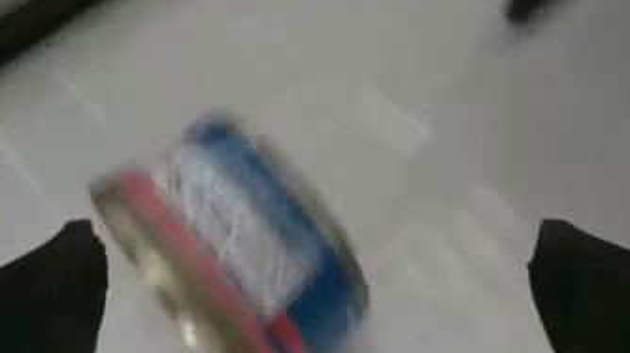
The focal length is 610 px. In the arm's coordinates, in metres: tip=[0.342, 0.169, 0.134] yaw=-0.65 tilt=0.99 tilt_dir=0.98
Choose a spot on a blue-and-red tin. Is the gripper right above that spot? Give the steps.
Blue-and-red tin: at (234, 261)
Going straight down, the gripper lands at: (320, 329)
Gap right in the image ~ -0.018 m
Gap up in the image ~ 0.011 m
Image right, in the arm's axes = (cos(yaw), sin(yaw)) = (cos(-0.65), sin(-0.65)) = (0.796, -0.605)
Image up, in the arm's axes = (-sin(yaw), cos(yaw)) = (0.605, 0.796)
Move = gap right * image right + gap up * image up = -0.018 * (0.796, -0.605) + 0.011 * (0.605, 0.796) = (-0.008, 0.020) m
New position = tip + move = (0.342, 0.169) + (-0.008, 0.020) = (0.334, 0.189) m
Length of the move = sqrt((-0.008)**2 + 0.020**2) = 0.022 m
Lined up (within 0.02 m)? 0.022 >= 0.02, so no
